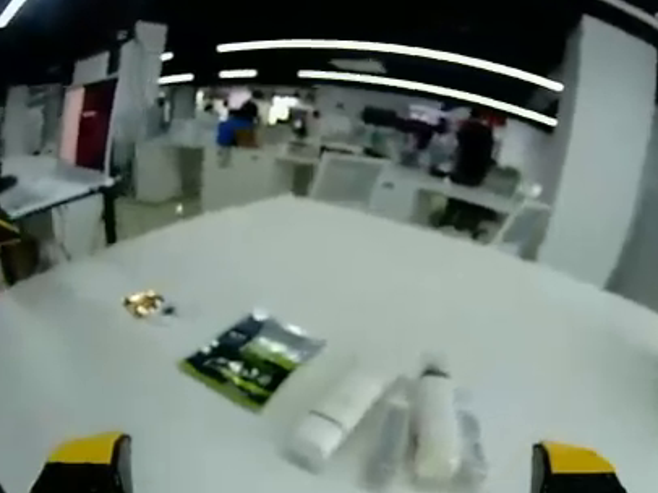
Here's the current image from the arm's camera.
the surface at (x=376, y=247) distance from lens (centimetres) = 85.9
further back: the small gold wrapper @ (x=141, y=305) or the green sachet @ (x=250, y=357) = small gold wrapper
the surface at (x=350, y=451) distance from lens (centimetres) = 28.2
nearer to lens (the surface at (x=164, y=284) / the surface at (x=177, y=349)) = surface at (x=177, y=349)
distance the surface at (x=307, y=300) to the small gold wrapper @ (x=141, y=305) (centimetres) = 26.4
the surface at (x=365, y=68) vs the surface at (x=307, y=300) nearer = surface at (x=307, y=300)
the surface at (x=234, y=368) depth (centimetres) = 36.7
